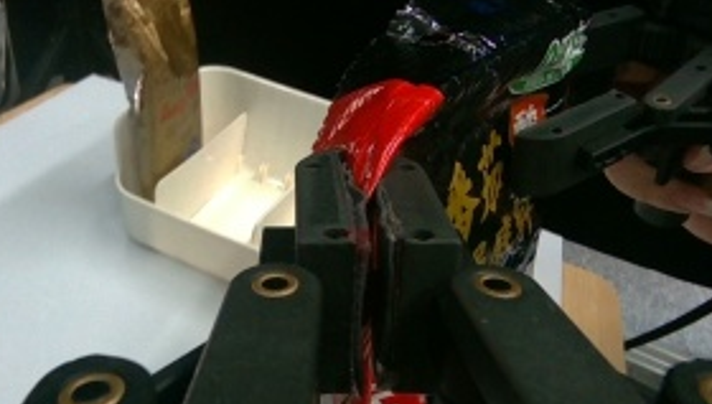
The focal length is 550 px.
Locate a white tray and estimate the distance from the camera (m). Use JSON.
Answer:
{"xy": [184, 224], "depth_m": 0.354}

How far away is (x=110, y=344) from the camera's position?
0.327m

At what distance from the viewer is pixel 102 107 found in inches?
20.70

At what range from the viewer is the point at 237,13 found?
107.0 centimetres

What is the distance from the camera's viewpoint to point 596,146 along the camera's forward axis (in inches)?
7.00

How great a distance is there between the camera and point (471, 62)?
0.122 m

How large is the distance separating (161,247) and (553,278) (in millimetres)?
312

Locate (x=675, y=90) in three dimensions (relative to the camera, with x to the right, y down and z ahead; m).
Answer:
(0.100, -0.036, 0.183)

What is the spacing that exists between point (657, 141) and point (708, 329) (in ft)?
4.939

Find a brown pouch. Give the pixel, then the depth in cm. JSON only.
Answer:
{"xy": [156, 67], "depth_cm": 33.0}

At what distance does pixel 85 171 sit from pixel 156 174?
12.0 centimetres

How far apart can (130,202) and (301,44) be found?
0.717m

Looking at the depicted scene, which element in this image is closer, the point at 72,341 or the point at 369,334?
the point at 369,334

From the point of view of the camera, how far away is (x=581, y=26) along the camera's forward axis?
0.172m

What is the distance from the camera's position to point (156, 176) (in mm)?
368

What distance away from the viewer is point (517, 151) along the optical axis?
0.172 meters

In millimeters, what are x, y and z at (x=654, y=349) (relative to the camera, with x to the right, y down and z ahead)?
(681, 337, 1347)

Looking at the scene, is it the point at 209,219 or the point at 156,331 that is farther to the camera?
the point at 209,219

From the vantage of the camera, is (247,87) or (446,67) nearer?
(446,67)
